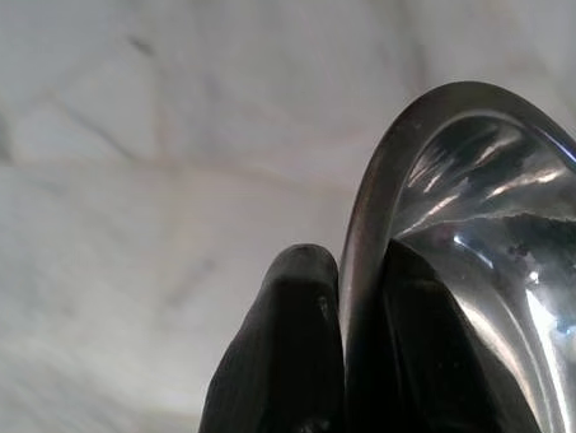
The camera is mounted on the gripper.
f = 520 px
Which is closer to the camera if you compare the steel bowl @ (506, 303) and the surface at (515, 144)?
The surface at (515, 144)
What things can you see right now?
I can see a shiny metal bowl-like object, my dark gripper fingers and a pale marble-look surface.
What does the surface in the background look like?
It is a pale, marble-look surface with faint grey and tan veins.
What's the as-the-crow-flies distance from the surface at (519, 280) to the steel bowl @ (506, 303)? (in centimetres) Roughly is fine.
1 cm
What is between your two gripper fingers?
The rim of the shiny metal object
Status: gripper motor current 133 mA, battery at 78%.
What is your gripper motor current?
My gripper motor current is 133 mA.
Estimate the distance that separates the surface at (407, 283) and the surface at (408, 56). (in centimetres) Roughly is fine.
71 cm
